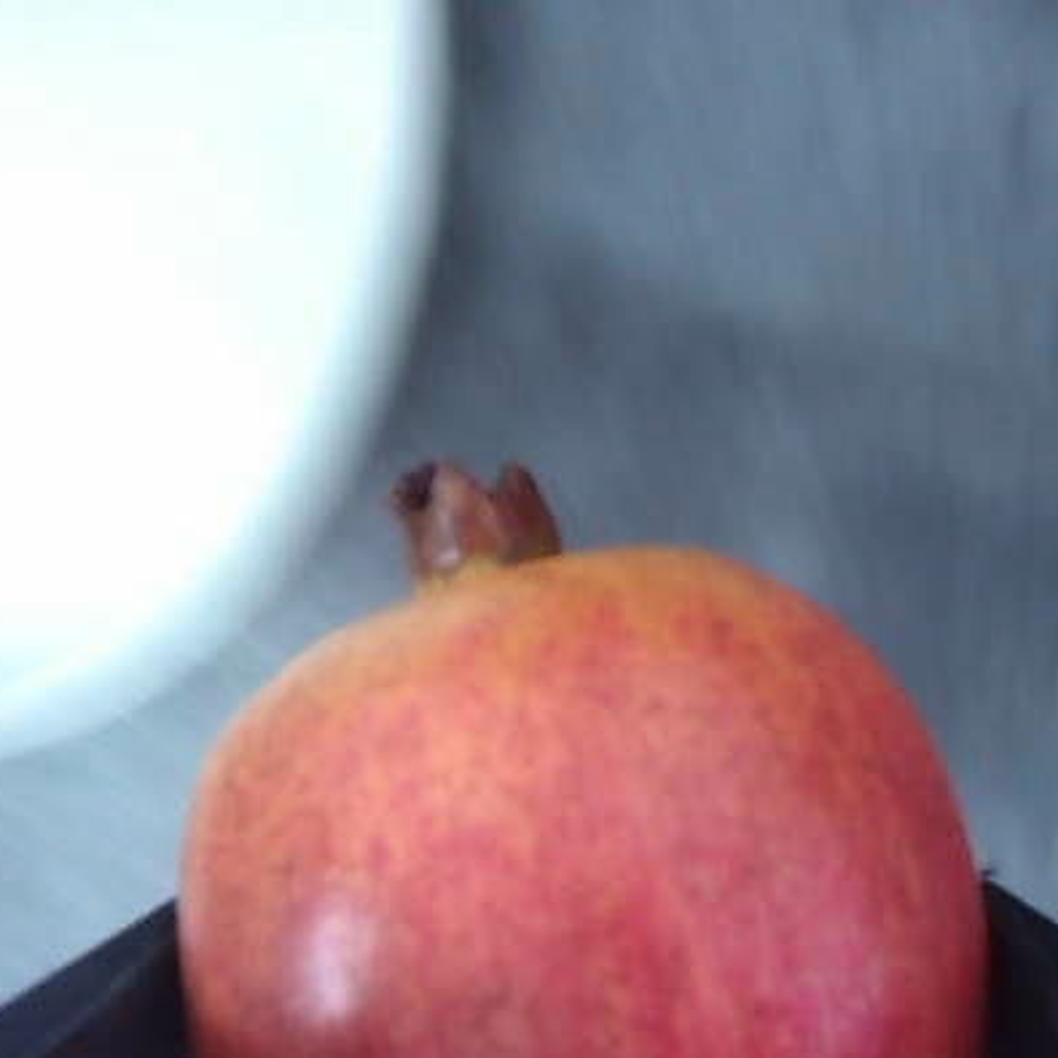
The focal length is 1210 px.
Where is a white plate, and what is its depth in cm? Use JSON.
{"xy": [63, 269], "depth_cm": 18.8}
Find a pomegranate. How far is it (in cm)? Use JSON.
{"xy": [581, 914], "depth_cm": 8.8}
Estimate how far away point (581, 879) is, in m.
0.09
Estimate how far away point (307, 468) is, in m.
0.18
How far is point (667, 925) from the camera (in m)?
0.09
